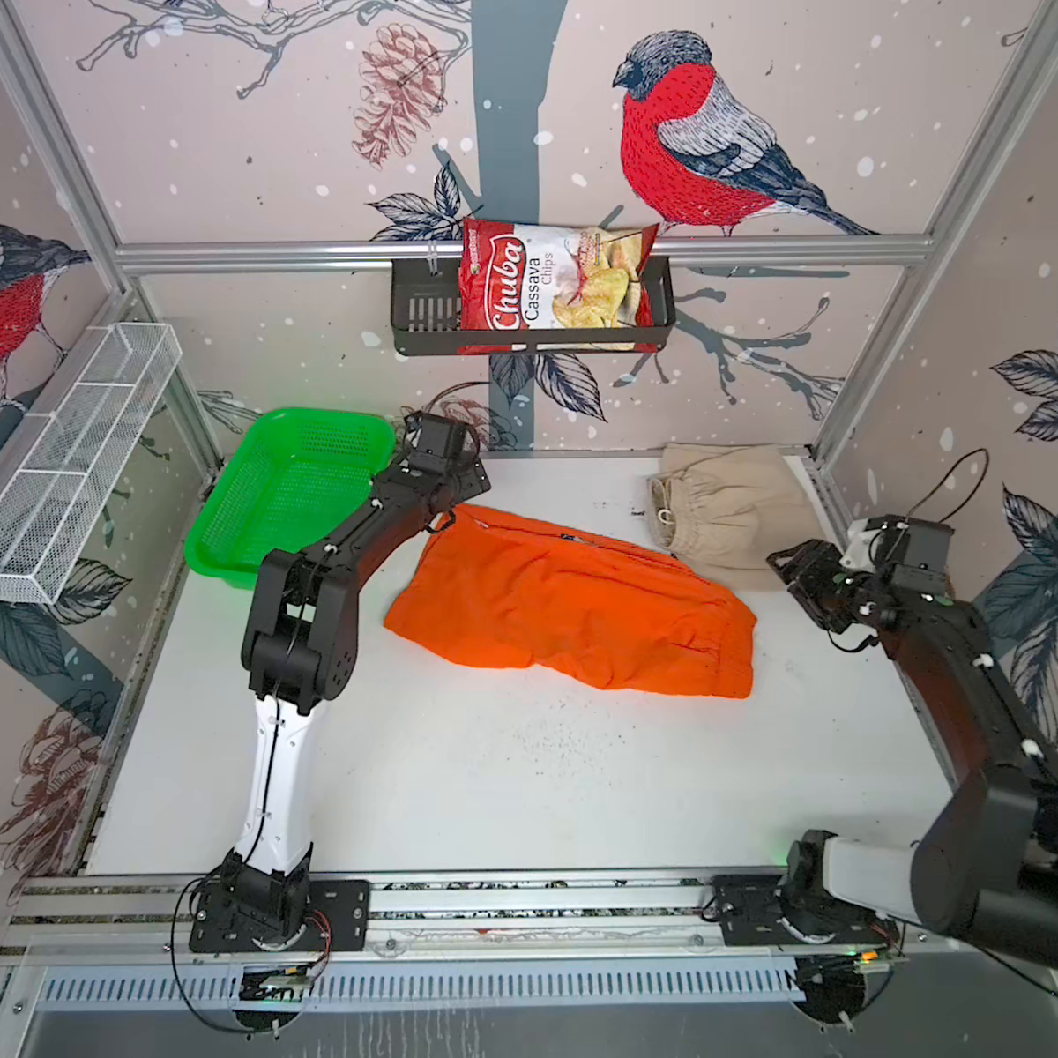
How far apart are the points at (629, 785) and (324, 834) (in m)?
0.402
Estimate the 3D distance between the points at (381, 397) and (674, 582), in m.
0.611
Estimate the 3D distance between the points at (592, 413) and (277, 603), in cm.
79.8
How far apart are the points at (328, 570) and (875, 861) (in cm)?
55.5
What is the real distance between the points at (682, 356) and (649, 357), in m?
0.057
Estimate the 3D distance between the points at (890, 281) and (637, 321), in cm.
43.6
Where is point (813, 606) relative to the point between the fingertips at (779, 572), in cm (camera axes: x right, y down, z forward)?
-0.3, 3.1, -9.5
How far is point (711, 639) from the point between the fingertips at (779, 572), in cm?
14.6
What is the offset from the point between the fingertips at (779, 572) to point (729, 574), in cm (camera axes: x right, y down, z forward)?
-0.6, 1.9, 16.4
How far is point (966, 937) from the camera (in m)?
0.427
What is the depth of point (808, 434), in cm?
124.1
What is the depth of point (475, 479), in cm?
93.7
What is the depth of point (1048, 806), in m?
0.436
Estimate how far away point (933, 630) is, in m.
0.569
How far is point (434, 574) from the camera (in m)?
1.060
